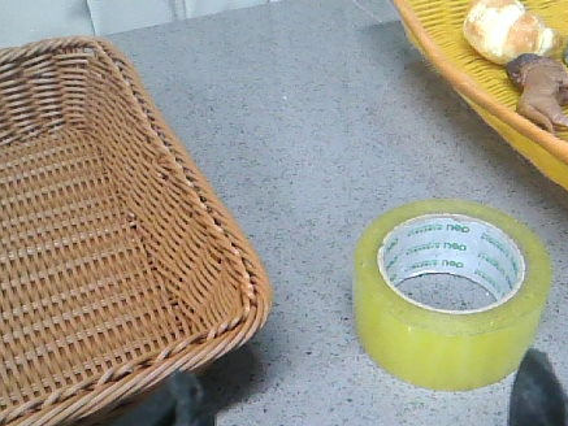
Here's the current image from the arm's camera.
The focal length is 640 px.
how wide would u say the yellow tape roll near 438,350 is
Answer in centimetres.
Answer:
10.3
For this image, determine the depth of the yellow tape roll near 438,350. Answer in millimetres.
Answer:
327
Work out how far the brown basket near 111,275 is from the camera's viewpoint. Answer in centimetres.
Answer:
38.6
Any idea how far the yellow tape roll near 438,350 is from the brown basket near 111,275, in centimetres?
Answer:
20.4
